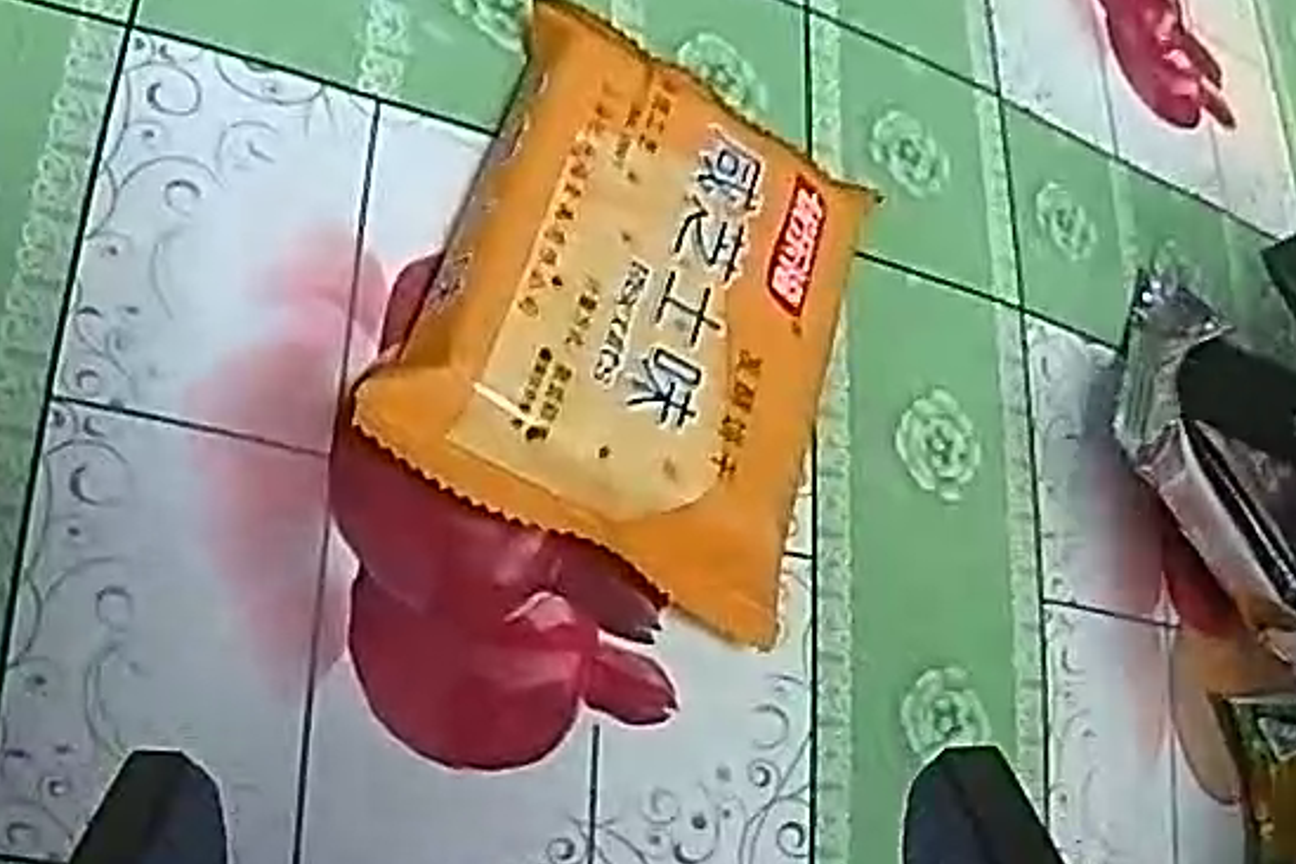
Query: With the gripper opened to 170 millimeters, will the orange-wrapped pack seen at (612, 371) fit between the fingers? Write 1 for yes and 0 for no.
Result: 1
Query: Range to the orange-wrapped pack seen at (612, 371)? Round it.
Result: The orange-wrapped pack seen at (612, 371) sits about 0.24 meters away.
